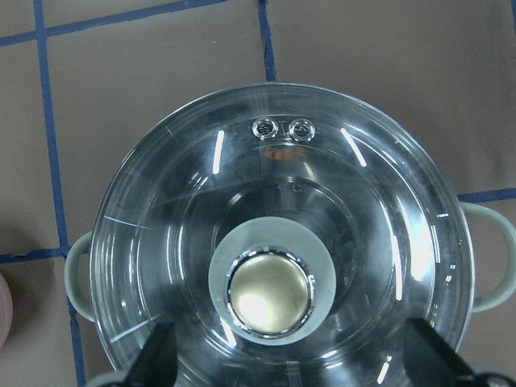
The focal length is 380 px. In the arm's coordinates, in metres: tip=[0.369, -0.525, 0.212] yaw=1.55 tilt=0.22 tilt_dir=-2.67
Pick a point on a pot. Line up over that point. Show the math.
Pot: pixel (278, 218)
Going straight down, the gripper lands at: (288, 317)
Error right in the picture ≈ -0.006 m
Error up in the picture ≈ 0.048 m
Picture right, in the arm's axes = (cos(yaw), sin(yaw)) = (cos(1.55), sin(1.55)) = (0.021, 1.000)
Picture up, in the arm's axes = (-sin(yaw), cos(yaw)) = (-1.000, 0.021)
Move = error right × picture right + error up × picture up = -0.006 × (0.021, 1.000) + 0.048 × (-1.000, 0.021) = (-0.048, -0.005) m
New position = tip + move = (0.369, -0.525) + (-0.048, -0.005) = (0.321, -0.530) m
Distance to move = √((-0.048)² + (-0.005)²) = 0.048 m
Lined up before the move (within 0.02 m)? 0.048 ≥ 0.02, so no
